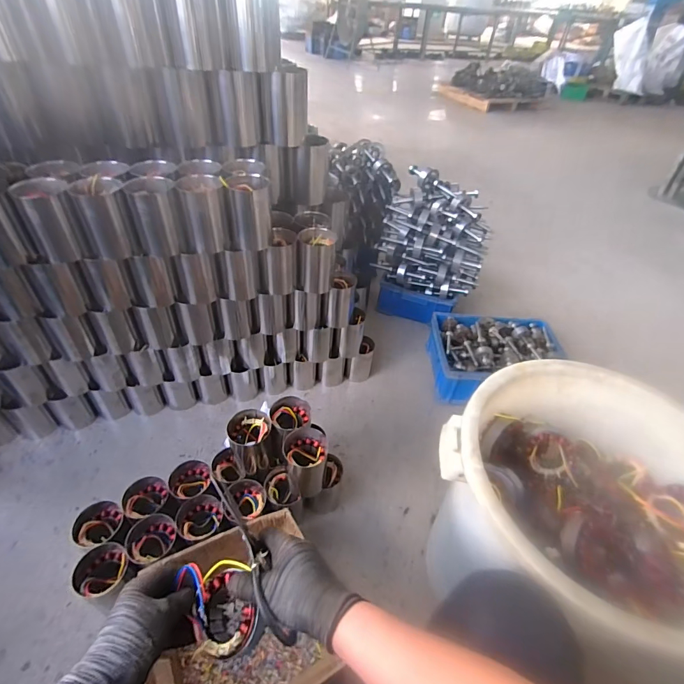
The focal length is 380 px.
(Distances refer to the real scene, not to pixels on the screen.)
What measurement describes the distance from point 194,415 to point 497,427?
0.841 m

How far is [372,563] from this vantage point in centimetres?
84.9

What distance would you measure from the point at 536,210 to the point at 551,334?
3.978 ft

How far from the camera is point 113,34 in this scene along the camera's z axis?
0.760 metres

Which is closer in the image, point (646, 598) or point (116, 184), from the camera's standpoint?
point (646, 598)

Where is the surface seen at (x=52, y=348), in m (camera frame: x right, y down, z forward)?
(-0.660, 0.015, 0.877)

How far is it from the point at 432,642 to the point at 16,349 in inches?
38.95

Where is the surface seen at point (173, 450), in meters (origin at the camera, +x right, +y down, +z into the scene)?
(-0.444, 0.287, 1.014)

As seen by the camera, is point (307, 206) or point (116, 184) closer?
point (116, 184)

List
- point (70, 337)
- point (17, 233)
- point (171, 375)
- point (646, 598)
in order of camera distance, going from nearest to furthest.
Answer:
point (646, 598), point (17, 233), point (70, 337), point (171, 375)

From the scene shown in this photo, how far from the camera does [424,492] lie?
0.998m

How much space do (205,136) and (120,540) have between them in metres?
0.899

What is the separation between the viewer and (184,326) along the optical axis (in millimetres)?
937

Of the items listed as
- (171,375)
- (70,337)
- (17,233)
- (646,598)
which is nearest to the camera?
(646,598)

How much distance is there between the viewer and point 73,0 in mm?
725

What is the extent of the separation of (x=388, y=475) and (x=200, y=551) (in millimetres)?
488

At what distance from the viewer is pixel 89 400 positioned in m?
1.012

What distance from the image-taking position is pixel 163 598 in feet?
1.396

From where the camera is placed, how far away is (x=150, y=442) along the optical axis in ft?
3.381

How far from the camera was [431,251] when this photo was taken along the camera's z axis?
125.1 cm

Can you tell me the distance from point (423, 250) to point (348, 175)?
1.271ft

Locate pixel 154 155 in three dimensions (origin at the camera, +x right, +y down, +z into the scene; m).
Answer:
(-0.444, -0.441, 0.908)
